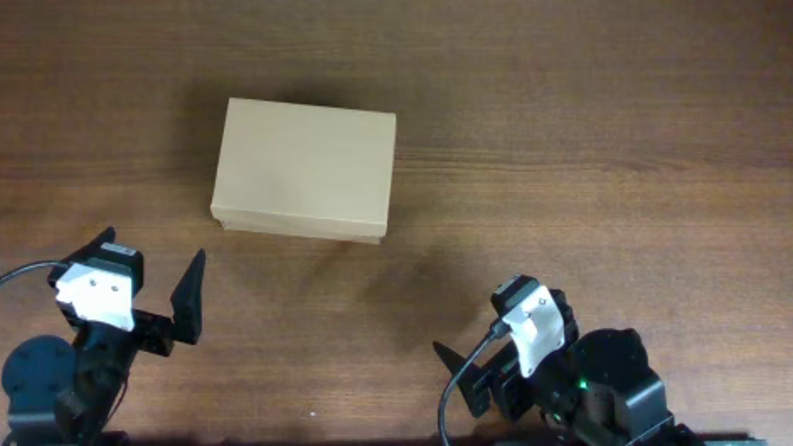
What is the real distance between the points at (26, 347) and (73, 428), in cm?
7.5
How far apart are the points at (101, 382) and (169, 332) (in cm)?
8.1
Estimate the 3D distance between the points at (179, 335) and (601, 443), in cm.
39.1
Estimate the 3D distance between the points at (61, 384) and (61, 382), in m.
0.001
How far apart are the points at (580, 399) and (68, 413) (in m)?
0.41
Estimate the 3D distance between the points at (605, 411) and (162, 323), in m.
0.38
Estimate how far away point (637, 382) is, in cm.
59.1
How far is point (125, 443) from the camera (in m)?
0.71
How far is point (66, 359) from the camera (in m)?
0.59
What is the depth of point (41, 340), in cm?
60.5
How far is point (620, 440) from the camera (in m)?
0.61
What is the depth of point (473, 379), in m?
0.71
